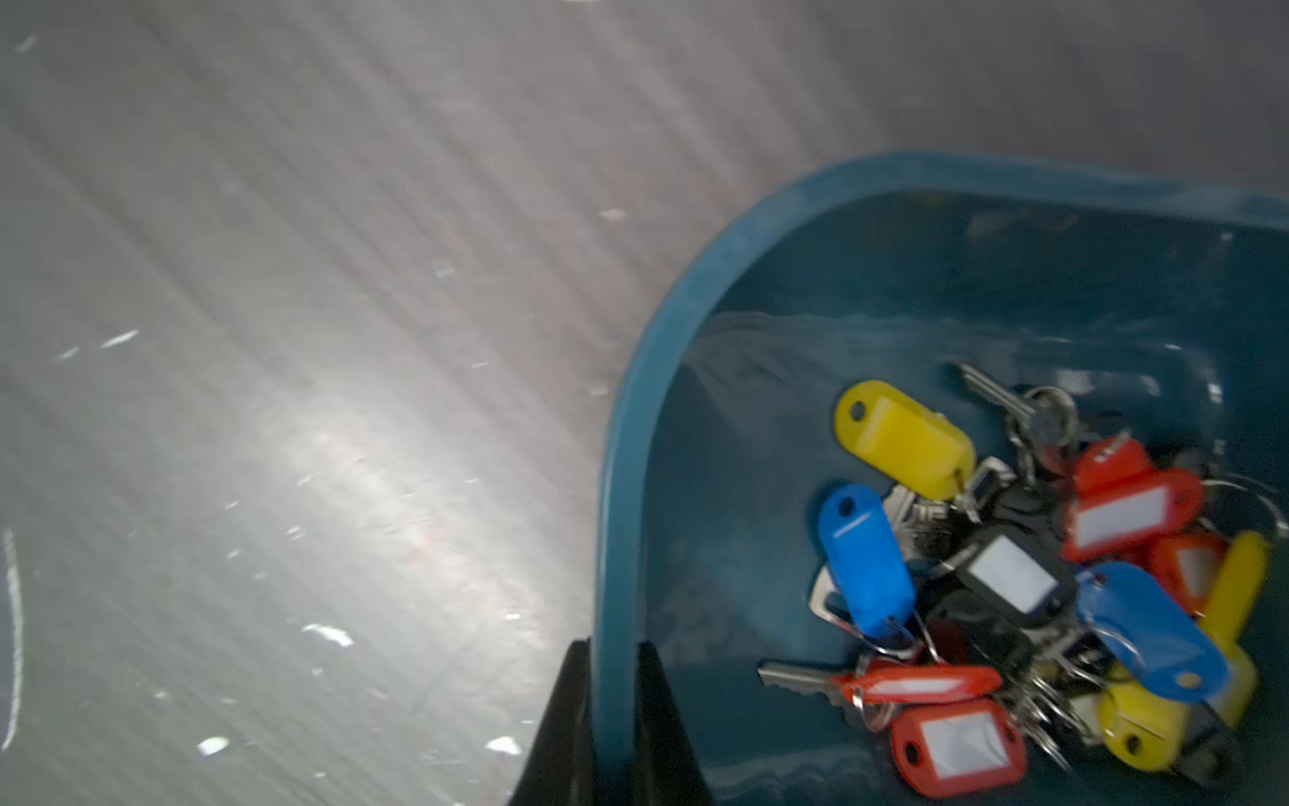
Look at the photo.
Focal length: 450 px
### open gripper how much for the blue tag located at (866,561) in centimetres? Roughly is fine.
2 cm.

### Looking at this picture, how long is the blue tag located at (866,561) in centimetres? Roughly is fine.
5 cm.

